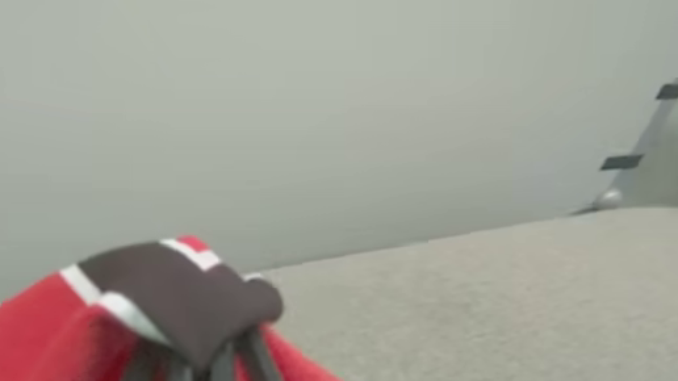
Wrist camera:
Prompt: What's the range from the camera to the spot at (157,41)? Roughly is fine.
Response: 474 mm

Prompt: Which object lies further away from the lens, the spot at (7,87) or the spot at (547,262)?
Response: The spot at (547,262)

Prompt: Estimate the camera's range to the spot at (481,277). Roughly is fine.
Response: 480 mm

Prompt: For this image, is the camera closer to the spot at (393,156) or not, when compared with the spot at (285,57)? Write 1 for yes and 0 for no.
Response: 0

Prompt: Say the depth of the spot at (196,174). Roughly is fine.
Response: 554 mm

Prompt: what's the real distance the spot at (157,41) to the spot at (393,156)
Roughly is fine.
Response: 263 mm

Prompt: Give the 3D distance separating the spot at (547,262) and the spot at (196,174). Roughly is fine.
Response: 283 mm

